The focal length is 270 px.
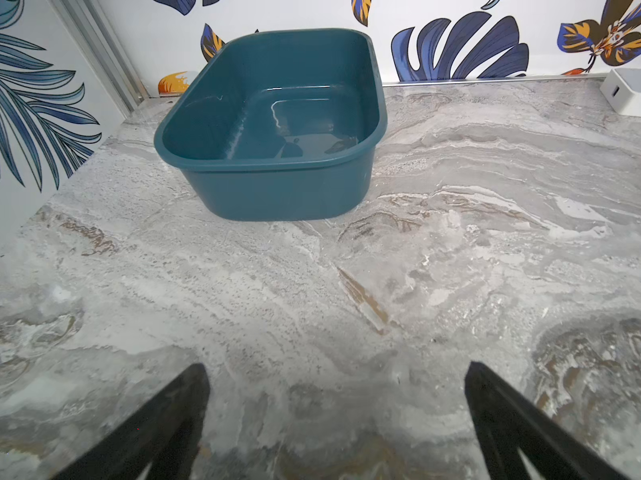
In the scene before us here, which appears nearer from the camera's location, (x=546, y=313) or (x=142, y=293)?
(x=546, y=313)

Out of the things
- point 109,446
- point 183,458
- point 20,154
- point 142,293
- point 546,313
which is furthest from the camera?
point 20,154

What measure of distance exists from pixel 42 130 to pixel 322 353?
370mm

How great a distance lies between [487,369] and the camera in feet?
0.290

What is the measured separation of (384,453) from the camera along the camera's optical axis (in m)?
0.125

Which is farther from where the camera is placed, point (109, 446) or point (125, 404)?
point (125, 404)

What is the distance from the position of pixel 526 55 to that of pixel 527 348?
39.8 cm

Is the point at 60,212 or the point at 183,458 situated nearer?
the point at 183,458

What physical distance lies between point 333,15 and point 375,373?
1.360ft

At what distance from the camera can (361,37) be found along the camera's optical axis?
0.914ft

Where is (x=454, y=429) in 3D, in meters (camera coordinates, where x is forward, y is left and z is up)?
(0.127, -0.064, -0.084)

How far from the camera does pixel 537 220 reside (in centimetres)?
19.4

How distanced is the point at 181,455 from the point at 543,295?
197 mm

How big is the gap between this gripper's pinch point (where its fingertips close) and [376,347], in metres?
0.062

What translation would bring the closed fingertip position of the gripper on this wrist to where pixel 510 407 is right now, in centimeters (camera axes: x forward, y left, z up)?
(-2.3, -4.7, 0.2)

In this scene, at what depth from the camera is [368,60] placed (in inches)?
9.84

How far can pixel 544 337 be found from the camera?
14.6cm

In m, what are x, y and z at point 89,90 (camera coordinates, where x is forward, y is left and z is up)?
(0.344, 0.284, 0.174)

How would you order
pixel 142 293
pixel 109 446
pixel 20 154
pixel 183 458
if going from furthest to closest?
1. pixel 20 154
2. pixel 142 293
3. pixel 183 458
4. pixel 109 446

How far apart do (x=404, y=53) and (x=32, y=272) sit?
0.458m

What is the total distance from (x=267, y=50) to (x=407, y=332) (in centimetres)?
33.3

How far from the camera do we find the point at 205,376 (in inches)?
3.97

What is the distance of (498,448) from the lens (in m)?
0.081

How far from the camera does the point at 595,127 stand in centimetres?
25.5

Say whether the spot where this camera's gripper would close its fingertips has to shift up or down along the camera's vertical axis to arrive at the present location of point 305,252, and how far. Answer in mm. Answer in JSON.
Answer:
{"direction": "up", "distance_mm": 38}

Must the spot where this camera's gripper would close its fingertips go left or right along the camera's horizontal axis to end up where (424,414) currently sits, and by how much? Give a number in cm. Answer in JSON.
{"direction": "right", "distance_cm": 4.4}

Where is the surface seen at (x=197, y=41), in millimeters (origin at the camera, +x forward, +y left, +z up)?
(388, 176, 269)
